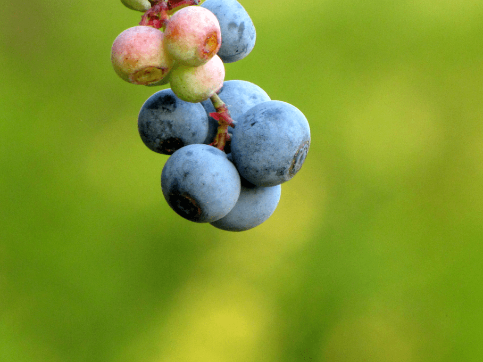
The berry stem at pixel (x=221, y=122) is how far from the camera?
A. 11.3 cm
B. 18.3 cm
A. 11.3 cm
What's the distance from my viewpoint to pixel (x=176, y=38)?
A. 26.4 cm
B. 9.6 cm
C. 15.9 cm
B. 9.6 cm
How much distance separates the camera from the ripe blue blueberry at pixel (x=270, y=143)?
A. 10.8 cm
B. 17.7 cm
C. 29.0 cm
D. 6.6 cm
A. 10.8 cm
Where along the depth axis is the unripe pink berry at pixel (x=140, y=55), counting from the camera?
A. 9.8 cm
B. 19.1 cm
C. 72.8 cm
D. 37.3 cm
A. 9.8 cm
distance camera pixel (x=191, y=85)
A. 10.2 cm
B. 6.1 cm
A. 10.2 cm
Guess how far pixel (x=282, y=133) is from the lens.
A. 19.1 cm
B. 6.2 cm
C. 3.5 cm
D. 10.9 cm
D. 10.9 cm
